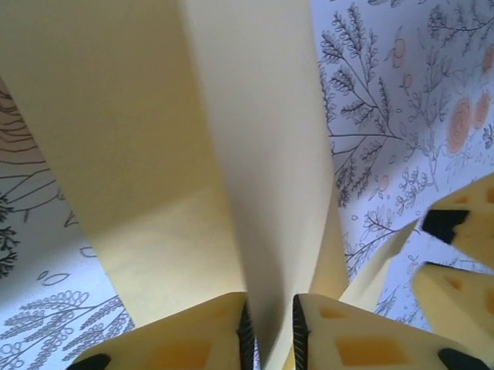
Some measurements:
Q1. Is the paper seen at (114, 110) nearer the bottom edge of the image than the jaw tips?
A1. No

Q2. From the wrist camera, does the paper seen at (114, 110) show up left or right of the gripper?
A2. left

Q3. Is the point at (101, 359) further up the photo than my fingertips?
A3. No

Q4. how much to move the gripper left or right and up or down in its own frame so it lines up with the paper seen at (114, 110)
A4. 1.6 inches to the left and 1.7 inches up

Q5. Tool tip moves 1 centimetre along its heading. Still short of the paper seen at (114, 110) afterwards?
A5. Yes

